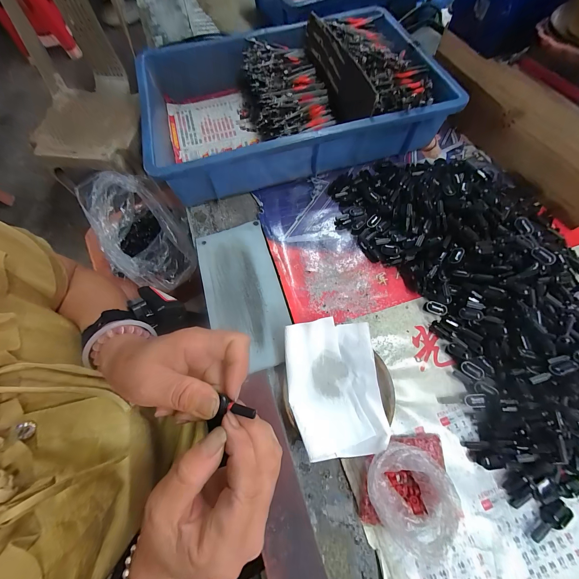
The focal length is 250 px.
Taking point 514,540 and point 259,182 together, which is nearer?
point 514,540

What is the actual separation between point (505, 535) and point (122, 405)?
370 mm

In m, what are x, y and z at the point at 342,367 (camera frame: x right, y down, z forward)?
(0.059, 0.086, 0.276)

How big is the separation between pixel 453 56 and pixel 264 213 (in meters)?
0.376

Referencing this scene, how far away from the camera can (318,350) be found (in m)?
0.276

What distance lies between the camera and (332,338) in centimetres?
27.6

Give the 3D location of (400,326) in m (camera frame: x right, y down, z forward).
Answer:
(0.132, 0.044, 0.298)

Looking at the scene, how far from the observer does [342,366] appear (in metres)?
0.276

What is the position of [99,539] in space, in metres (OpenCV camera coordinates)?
(-0.158, 0.207, 0.208)

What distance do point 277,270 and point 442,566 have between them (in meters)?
0.321

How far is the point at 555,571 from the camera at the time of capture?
212 millimetres

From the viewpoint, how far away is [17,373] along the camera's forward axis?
0.188m

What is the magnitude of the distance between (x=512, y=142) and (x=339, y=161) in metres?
0.248

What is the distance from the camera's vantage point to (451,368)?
0.277 meters

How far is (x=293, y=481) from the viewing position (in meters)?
0.242

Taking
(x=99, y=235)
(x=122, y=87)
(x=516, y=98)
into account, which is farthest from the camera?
(x=122, y=87)

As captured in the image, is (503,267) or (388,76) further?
(388,76)

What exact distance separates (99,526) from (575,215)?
2.000ft

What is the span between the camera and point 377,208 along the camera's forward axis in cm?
34.7

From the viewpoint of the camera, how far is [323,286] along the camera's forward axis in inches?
12.68

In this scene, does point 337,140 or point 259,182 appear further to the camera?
point 259,182

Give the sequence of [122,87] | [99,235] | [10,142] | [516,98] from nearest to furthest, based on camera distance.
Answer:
1. [516,98]
2. [99,235]
3. [122,87]
4. [10,142]

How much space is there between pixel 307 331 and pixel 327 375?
5.2cm
